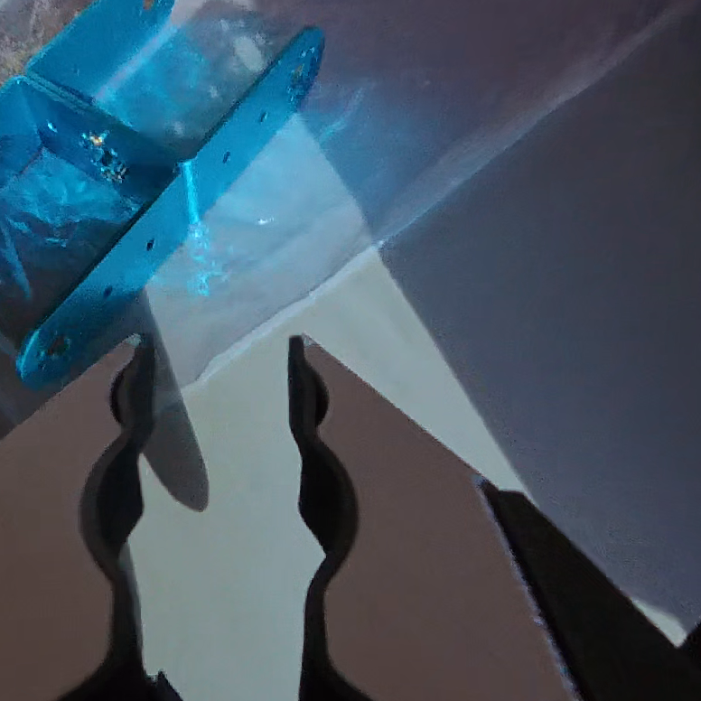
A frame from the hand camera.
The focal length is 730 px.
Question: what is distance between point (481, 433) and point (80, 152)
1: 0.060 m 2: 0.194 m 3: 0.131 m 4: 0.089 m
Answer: 3

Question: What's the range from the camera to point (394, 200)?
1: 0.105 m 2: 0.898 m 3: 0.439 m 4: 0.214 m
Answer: 4

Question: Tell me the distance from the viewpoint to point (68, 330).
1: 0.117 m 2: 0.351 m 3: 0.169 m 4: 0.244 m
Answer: 3

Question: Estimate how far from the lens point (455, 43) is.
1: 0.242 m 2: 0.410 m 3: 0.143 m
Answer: 1

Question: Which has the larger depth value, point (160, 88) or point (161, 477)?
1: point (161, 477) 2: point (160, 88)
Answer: 2

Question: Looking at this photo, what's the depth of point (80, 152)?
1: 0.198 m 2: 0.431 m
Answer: 1

